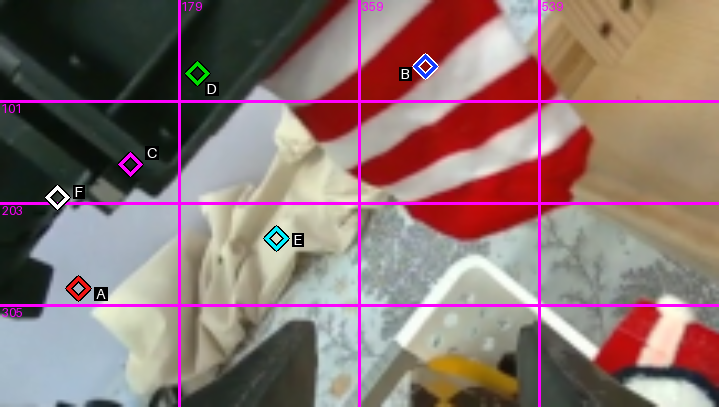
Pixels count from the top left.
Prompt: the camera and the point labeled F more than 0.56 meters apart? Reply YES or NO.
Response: NO

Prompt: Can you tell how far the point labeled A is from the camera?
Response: Around 0.799 meters

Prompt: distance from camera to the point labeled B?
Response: Around 0.224 meters

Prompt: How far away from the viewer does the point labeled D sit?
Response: Around 0.214 meters

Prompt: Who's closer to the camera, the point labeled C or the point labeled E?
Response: The point labeled C

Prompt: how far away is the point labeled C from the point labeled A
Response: Around 0.635 meters

